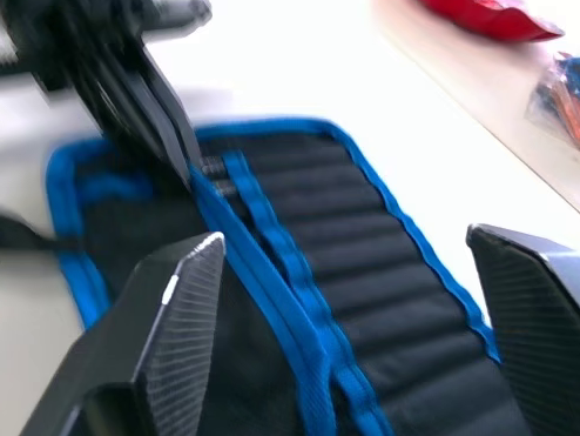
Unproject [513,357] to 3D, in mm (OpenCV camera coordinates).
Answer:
(41, 25, 83)

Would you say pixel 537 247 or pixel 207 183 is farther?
pixel 207 183

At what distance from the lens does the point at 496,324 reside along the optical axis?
0.091 meters

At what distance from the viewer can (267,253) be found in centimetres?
20.3

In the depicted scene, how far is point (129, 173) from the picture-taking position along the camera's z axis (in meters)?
0.209

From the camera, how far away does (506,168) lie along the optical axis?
31.6cm

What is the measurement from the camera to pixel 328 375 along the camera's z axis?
0.557ft

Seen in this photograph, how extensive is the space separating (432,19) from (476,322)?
0.360 meters

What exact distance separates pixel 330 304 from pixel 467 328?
0.064m

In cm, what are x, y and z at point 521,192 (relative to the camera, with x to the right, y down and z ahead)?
(15.4, -1.7, 30.0)

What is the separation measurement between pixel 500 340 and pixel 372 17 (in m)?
0.391

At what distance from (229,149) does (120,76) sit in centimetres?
7.0

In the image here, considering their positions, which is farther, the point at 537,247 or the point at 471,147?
the point at 471,147

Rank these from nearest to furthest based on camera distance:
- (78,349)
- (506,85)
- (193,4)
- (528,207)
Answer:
(78,349), (193,4), (528,207), (506,85)

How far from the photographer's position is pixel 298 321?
181mm

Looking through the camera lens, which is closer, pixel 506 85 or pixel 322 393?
pixel 322 393

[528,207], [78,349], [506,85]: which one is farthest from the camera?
[506,85]

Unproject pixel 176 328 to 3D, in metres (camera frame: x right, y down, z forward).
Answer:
(-0.017, 0.017, 0.072)

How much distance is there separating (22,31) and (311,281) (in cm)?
15.1

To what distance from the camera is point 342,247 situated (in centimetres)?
21.9

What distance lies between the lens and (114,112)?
0.612 feet

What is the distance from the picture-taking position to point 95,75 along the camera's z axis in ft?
0.605

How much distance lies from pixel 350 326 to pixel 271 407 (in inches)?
1.88
